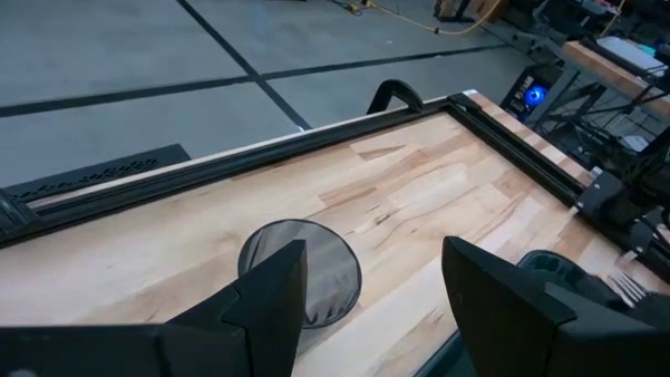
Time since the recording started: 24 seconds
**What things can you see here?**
I can see two black gripper fingers, a wooden table with black rails, a dark round cup-like object, a dark container, a fork, a yellow cable and a glowing blue light.

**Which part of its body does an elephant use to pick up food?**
An elephant picks up food with its trunk.

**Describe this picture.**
A black gripper is over a light wooden tabletop with a dark round cup-like object on it, in a room with a grey floor.

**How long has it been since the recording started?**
24 seconds

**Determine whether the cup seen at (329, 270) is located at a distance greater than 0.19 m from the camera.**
Yes.

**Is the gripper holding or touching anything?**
No, the gripper's fingers are open and nothing appears to be held between them.

